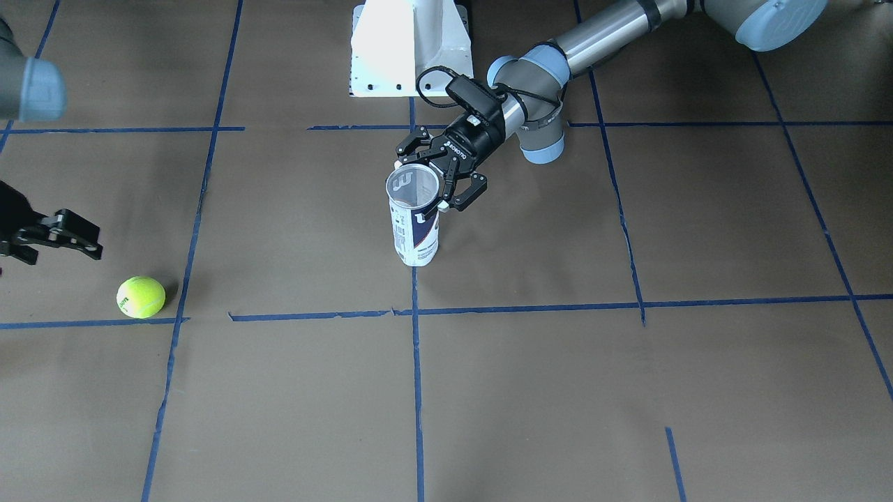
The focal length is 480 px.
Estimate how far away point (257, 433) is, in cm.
74.7
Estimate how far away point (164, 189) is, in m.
0.911
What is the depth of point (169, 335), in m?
0.802
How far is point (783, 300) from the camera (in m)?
0.875
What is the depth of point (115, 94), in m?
0.993
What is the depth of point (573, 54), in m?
0.853
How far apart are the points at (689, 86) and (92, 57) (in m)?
1.299
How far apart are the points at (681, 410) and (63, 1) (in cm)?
152.7
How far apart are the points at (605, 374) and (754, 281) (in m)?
0.345
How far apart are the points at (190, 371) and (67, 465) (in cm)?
20.4
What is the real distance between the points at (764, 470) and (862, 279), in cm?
42.5
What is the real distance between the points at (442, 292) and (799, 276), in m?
0.662
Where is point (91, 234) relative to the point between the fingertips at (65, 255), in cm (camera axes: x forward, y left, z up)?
-4.7, -7.0, 2.8
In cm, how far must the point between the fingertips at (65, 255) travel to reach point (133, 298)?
11.1
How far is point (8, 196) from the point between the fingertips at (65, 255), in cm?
14.9
